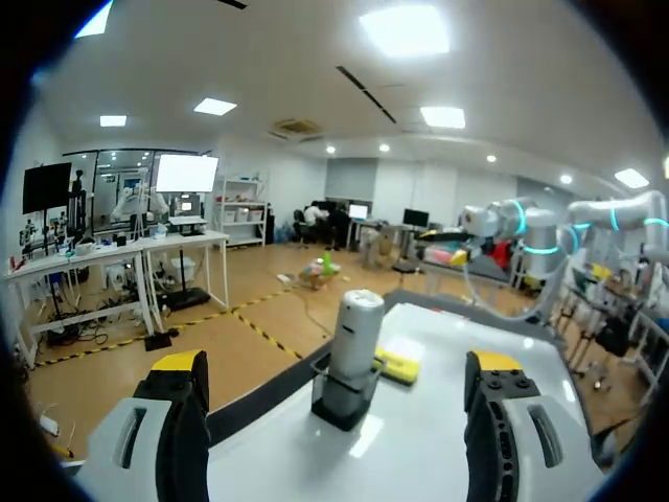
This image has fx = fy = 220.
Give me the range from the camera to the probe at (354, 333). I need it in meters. about 0.219 meters
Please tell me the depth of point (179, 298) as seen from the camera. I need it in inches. about 72.9 inches
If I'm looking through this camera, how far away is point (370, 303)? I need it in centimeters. about 22.0 centimeters
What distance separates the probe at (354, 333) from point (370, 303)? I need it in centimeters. about 3.4 centimeters
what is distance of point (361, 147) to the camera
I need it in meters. about 4.531 meters
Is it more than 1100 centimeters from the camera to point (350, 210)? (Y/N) N
